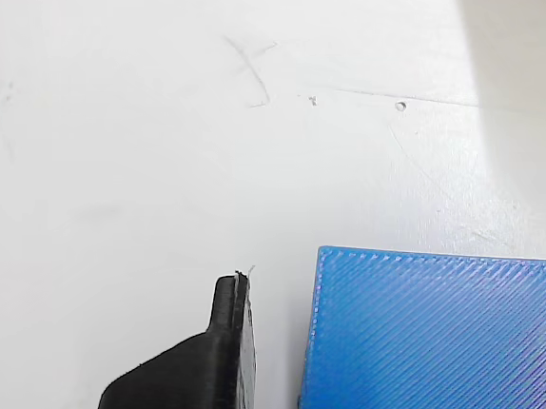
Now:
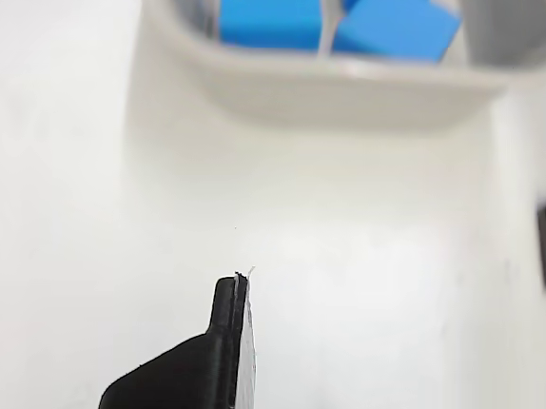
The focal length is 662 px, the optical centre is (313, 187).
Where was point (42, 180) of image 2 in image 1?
[292, 143]
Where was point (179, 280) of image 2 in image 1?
out of view
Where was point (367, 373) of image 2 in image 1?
out of view
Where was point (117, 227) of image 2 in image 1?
[480, 225]
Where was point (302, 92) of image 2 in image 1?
out of view
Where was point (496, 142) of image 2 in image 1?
out of view
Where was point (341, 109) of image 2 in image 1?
out of view
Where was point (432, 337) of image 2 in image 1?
out of view
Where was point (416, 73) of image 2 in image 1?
out of view
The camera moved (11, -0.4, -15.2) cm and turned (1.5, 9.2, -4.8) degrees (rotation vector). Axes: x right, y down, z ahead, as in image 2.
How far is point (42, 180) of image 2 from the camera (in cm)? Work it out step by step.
Same point in image 1: (292, 143)
Lens distortion: too large to triangulate
Estimated depth ≈ 31.4 cm
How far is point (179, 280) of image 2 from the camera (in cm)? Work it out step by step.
Same point in image 1: out of view, so can't triangulate
Estimated depth ≈ 30.2 cm
